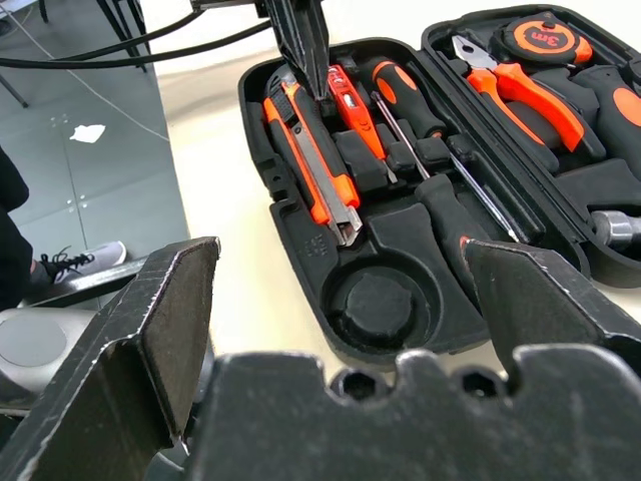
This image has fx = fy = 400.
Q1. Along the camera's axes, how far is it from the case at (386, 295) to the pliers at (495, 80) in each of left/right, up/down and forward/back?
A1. Right: 8.9 centimetres, then up: 13.7 centimetres, then forward: 7.7 centimetres.

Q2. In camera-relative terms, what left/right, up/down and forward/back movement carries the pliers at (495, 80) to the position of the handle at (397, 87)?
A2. Left: 6.6 centimetres, then down: 0.2 centimetres, then forward: 0.8 centimetres.

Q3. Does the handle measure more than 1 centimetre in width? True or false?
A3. True.

